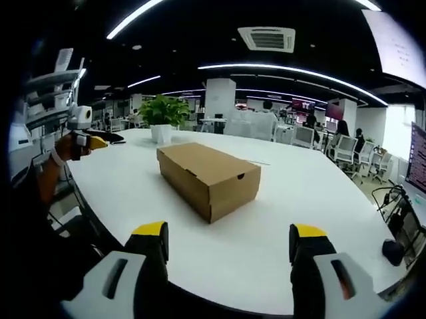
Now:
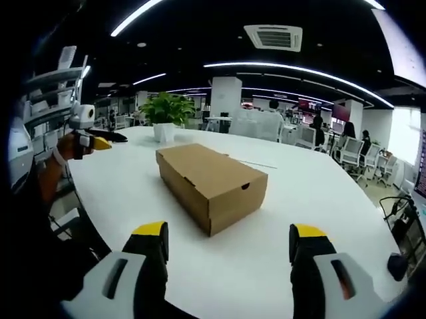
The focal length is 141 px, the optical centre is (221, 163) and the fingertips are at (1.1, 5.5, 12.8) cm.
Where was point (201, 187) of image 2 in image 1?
[202, 177]
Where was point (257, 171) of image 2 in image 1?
[251, 164]
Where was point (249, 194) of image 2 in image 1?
[244, 185]
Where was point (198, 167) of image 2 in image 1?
[198, 161]
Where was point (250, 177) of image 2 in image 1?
[245, 169]
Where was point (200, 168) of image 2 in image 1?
[199, 162]
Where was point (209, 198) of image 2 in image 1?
[209, 185]
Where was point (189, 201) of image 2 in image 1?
[189, 191]
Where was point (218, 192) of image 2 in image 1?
[217, 180]
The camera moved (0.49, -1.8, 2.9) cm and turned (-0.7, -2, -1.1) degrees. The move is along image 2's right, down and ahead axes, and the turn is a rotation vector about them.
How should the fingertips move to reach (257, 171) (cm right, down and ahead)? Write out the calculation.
Same point in image 1: (251, 164)
Lens distortion: small
With the camera's turn undone = (251, 164) rotated by (0.7, 2, 1.1) degrees = (256, 163)
Parallax in y = 163 - 171 = -8 px, too small to triangulate
Depth by eye ≈ 30.1 cm
Right of the camera ≈ 7.8 cm
Down from the camera ≈ 1.9 cm
Offset = (right, down, depth) - fingertips = (7.8, 1.9, 30.1) - (1.1, 5.5, 12.8) = (6.7, -3.6, 17.3) cm
Between the fingers? no
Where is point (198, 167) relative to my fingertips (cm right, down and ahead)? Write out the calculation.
Same point in image 1: (198, 161)
Lens distortion: small
With the camera's turn undone = (198, 161) rotated by (0.7, 2, 1.1) degrees = (203, 159)
Parallax in y = 159 - 167 = -8 px, too small to triangulate
Depth by eye ≈ 29.8 cm
Right of the camera ≈ -4.9 cm
Down from the camera ≈ 1.0 cm
Offset = (right, down, depth) - fingertips = (-4.9, 1.0, 29.8) - (1.1, 5.5, 12.8) = (-6.0, -4.5, 17.0) cm
Between the fingers? no
